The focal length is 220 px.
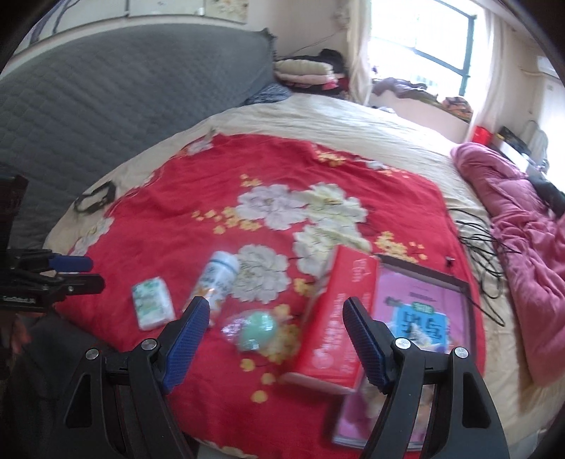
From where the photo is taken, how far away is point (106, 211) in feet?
1.451

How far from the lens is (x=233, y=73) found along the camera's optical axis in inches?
40.95

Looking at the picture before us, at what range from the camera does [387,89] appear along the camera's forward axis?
1.980 meters

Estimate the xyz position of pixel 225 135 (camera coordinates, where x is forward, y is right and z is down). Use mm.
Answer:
(693, -188, -377)

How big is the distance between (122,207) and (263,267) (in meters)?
0.408

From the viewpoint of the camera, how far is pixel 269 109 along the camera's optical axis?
105.5 cm

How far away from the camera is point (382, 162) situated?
2.256 feet

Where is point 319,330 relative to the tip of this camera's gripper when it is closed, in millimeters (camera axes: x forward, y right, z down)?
(81, 41, 56)

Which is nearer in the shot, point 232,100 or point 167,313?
point 167,313

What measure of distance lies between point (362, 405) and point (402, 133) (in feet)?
4.400

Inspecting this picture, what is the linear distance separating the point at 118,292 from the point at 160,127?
754 mm

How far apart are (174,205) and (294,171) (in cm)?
32.5

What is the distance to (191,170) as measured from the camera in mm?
573

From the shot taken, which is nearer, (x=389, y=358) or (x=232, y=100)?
(x=389, y=358)

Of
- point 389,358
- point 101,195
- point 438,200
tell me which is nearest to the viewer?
point 389,358

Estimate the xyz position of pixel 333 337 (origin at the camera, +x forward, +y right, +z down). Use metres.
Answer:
(0.205, 0.057, 0.100)

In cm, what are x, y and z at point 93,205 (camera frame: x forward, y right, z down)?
(43.3, -50.9, -10.0)

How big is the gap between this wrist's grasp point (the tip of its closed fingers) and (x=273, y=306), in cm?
19.3

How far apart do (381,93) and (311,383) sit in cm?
300.8

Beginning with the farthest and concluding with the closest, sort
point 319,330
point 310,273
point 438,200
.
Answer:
point 438,200 > point 310,273 > point 319,330

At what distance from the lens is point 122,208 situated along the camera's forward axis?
44.8 cm

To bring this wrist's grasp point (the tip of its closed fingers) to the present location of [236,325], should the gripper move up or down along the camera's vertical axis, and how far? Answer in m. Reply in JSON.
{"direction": "down", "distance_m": 0.070}

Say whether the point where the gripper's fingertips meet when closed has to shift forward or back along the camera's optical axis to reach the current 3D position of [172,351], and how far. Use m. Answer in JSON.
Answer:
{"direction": "back", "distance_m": 0.058}

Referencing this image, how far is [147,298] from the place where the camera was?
281mm

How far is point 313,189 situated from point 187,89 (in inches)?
33.11

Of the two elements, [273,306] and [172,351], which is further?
[273,306]

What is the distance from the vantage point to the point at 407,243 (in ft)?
1.362
